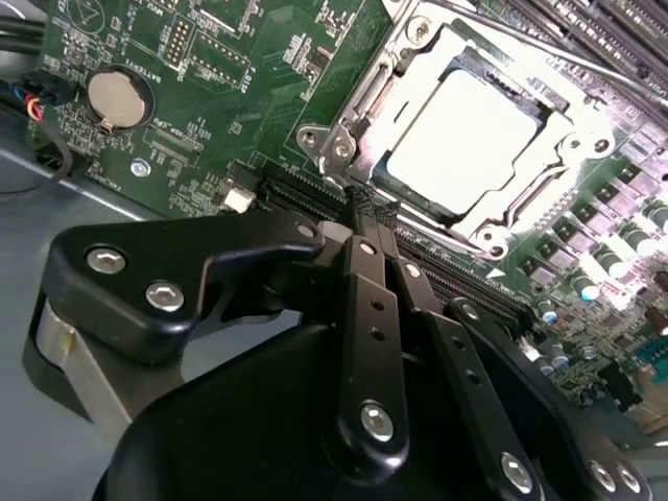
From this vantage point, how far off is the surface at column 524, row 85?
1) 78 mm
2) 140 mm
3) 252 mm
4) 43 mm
2
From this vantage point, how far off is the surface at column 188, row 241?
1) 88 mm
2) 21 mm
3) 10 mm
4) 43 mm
1
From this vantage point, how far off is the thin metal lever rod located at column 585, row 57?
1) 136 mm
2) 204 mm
1
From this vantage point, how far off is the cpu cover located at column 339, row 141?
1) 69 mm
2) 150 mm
2
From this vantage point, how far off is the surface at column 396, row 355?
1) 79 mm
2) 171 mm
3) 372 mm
1
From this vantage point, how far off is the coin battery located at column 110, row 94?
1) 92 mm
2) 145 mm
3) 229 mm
2
